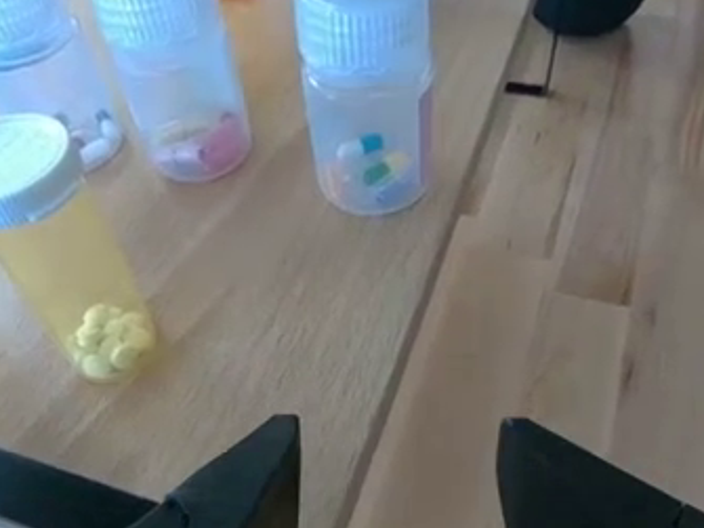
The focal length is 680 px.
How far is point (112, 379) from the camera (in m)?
0.167
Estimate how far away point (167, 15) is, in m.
0.170
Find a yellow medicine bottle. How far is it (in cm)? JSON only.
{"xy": [5, 175], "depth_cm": 12.2}
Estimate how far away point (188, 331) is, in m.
0.175
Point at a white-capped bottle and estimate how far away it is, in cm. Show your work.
Position in the image: (156, 1)
Edges: (120, 74), (228, 44)
Span in the image = sqrt((228 - 120)^2 + (74 - 44)^2) = 112 px
Physical span: about 3.0 cm
Depth = focal length * physical span / span in the image = 680 * 3.0 / 112 = 18.2 cm
